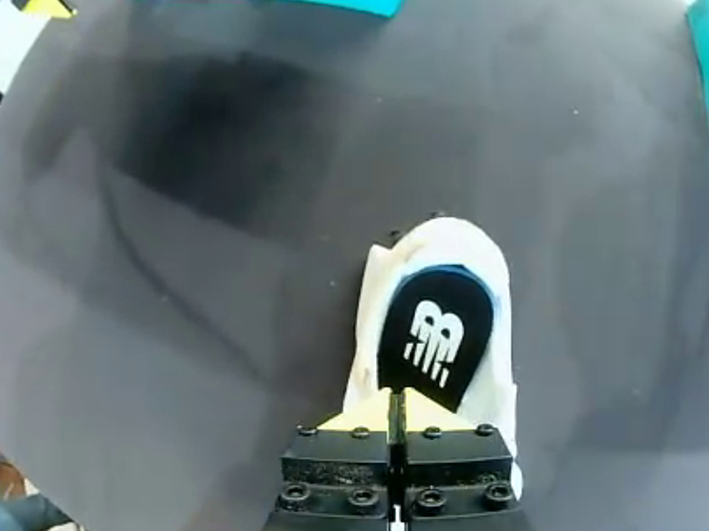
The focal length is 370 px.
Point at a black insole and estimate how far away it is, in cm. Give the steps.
Pixel: (436, 332)
Edges: (388, 316), (486, 349)
Apparent size = sqrt((486 - 388)^2 + (349 - 316)^2) = 103 px
True size: about 5.8 cm
Distance = focal length * true size / apparent size = 370 * 5.8 / 103 = 20.8 cm
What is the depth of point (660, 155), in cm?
31.2
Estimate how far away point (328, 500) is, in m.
0.063
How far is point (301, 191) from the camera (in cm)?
28.2
